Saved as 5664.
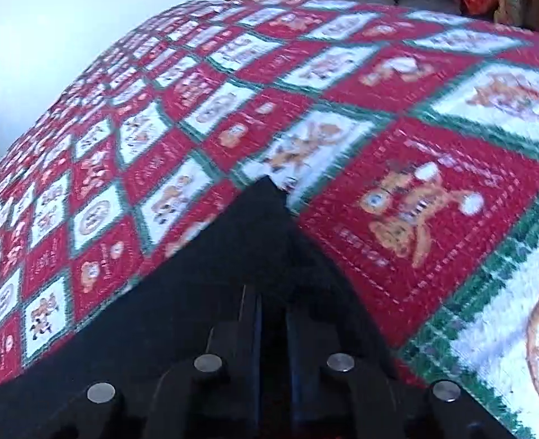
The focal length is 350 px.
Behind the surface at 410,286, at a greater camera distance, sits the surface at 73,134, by 49.9 centimetres.
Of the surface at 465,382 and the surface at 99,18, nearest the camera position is the surface at 465,382.
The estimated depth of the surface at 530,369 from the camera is 7.3 centimetres.
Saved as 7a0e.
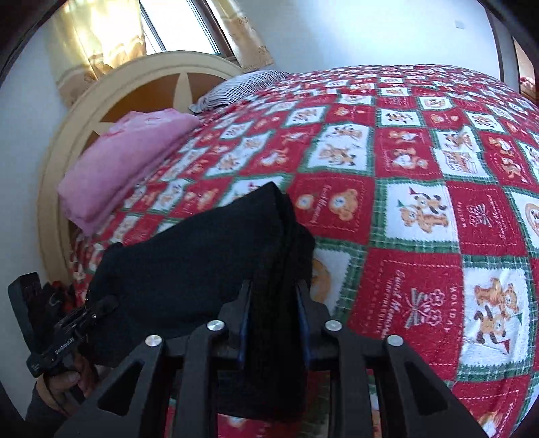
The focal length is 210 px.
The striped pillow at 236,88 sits 89.6 centimetres from the camera.
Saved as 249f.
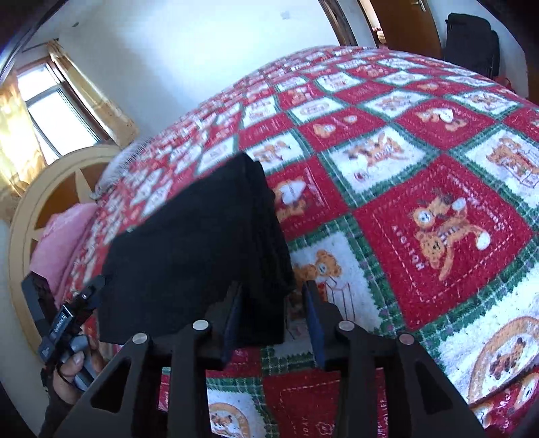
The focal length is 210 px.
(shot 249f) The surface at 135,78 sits 146.5 centimetres from the camera.
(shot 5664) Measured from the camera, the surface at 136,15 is 190.1 centimetres away.
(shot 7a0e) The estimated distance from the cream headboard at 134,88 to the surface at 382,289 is 124.2 centimetres.
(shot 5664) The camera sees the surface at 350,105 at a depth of 22.6 centimetres.
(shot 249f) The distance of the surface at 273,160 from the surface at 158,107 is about 246.7 centimetres.
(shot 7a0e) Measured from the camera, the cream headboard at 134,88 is 69.3 centimetres away.
